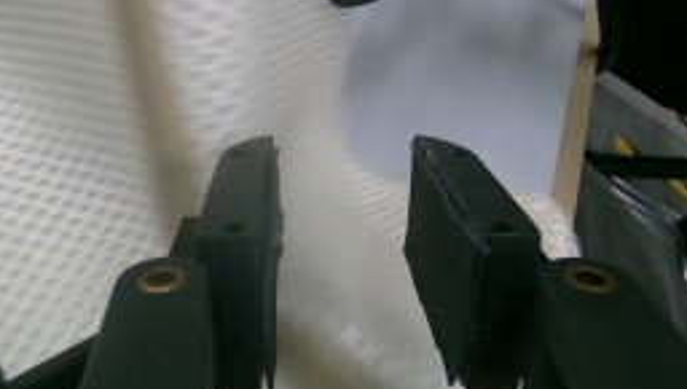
point <605, 12> depth (mm) = 324
point <240, 197> distance to camera (mm) = 86
point <438, 240> camera range (mm) = 93
